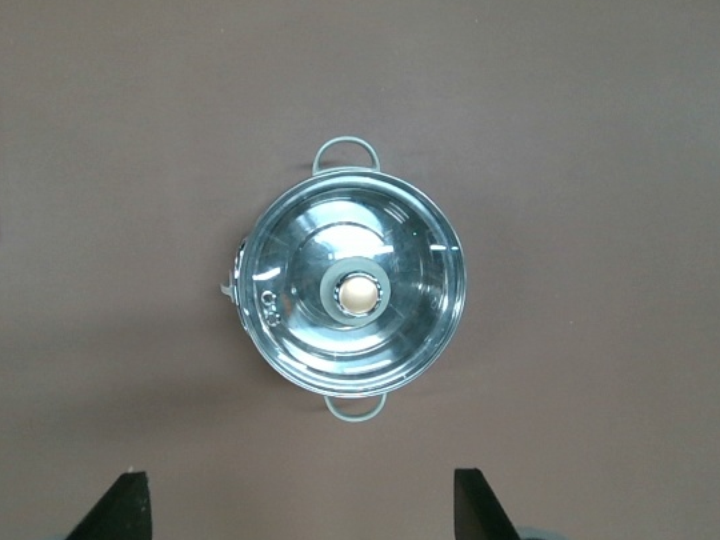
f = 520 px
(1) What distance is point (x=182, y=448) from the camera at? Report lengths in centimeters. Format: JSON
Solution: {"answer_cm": 67.0}
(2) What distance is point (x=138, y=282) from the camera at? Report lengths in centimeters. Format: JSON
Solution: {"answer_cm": 64.3}
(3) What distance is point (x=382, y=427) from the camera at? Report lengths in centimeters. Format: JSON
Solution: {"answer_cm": 69.8}
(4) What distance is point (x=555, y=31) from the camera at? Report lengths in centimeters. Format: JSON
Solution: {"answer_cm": 67.3}
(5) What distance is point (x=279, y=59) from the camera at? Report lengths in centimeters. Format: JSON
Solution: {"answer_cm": 63.7}
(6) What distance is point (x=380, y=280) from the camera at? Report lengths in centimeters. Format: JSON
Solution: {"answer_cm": 49.8}
